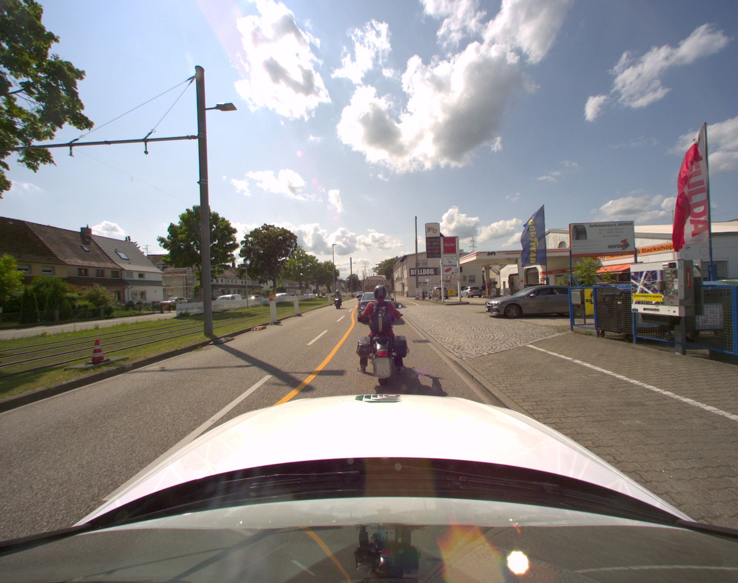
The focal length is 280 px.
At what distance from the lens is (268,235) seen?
127ft

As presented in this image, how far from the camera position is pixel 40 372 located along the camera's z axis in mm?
6083

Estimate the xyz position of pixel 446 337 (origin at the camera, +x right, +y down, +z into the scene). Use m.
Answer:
(2.25, 1.45, 8.56)

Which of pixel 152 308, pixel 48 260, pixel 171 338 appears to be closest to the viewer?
pixel 171 338

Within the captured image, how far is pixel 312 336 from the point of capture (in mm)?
9599

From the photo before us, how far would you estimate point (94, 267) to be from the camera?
32800 millimetres

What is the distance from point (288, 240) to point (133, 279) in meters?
21.7

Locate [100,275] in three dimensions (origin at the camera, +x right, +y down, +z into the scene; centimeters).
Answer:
(-3372, -177, 3402)

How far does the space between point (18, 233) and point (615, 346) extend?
1882 inches

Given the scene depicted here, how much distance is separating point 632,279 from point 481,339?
352 cm

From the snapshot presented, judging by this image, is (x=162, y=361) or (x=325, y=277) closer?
(x=162, y=361)

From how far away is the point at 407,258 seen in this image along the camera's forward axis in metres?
49.7

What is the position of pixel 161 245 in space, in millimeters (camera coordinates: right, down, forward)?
(-17806, -3668, 23114)

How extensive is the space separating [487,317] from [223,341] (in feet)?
35.6

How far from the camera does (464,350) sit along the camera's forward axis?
657 centimetres

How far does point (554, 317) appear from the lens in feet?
39.8

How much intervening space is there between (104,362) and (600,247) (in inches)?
522

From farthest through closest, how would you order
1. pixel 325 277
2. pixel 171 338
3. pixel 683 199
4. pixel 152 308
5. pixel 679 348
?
pixel 325 277
pixel 152 308
pixel 171 338
pixel 683 199
pixel 679 348

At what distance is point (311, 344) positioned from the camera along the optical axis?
8.14m

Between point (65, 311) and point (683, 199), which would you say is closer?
point (683, 199)

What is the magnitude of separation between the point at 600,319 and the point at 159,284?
51.8m

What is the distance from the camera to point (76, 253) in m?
32.9

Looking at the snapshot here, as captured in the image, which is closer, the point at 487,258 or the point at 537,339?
the point at 537,339
